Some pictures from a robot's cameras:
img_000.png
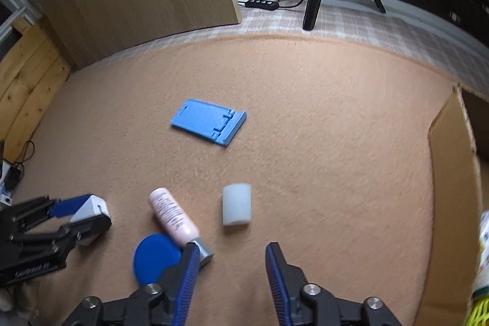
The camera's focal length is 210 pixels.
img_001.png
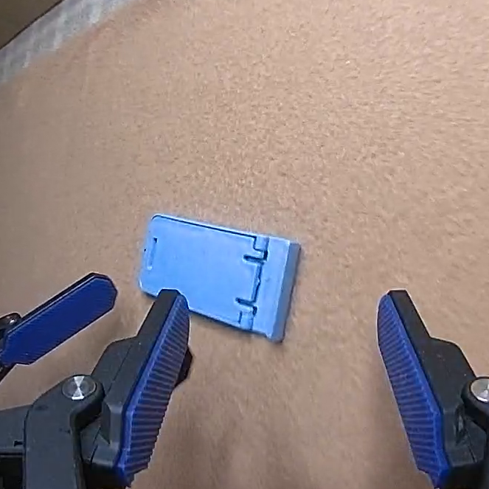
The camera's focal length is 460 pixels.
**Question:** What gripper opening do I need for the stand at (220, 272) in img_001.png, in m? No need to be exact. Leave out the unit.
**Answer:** 0.04

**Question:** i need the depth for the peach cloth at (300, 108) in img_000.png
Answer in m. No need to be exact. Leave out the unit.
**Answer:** 0.18

